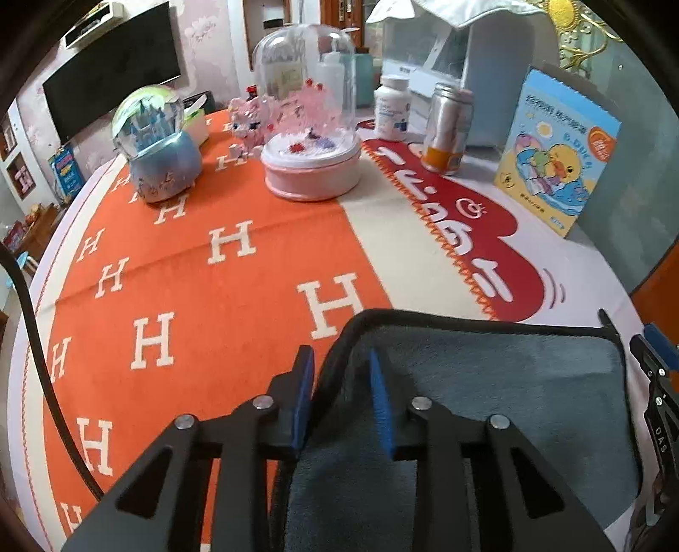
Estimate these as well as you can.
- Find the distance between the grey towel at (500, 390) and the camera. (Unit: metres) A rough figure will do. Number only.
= 0.13
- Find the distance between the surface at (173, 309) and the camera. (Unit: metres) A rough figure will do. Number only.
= 0.18
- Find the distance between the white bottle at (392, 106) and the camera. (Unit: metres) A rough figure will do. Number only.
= 0.29
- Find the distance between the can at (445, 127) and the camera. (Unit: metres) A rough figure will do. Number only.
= 0.24
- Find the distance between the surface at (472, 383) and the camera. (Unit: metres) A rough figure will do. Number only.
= 0.13
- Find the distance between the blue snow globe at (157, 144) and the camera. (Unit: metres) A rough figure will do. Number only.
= 0.21
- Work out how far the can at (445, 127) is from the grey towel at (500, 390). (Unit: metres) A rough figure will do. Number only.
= 0.27
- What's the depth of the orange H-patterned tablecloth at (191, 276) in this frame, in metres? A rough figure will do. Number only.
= 0.20
